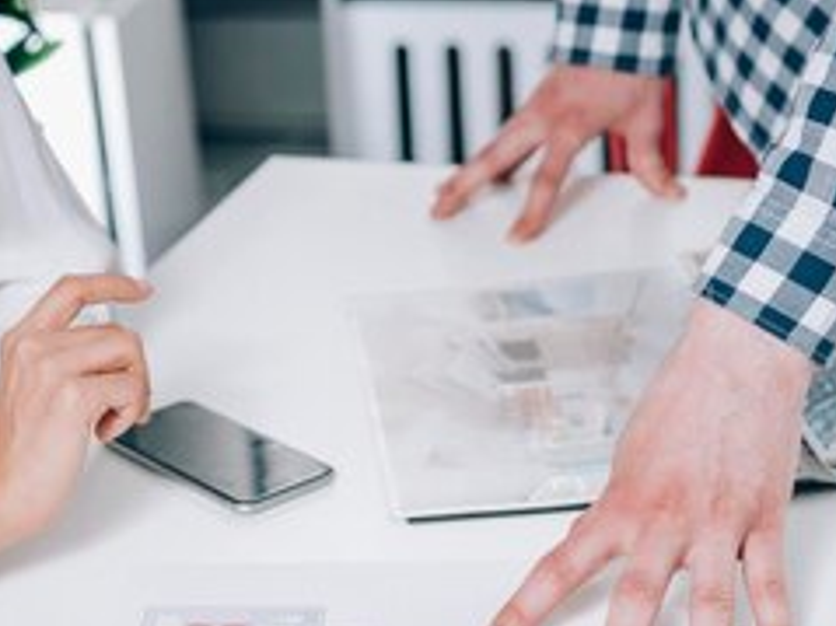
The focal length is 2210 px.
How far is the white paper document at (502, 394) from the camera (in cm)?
130.6
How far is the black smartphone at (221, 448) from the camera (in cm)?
125.5
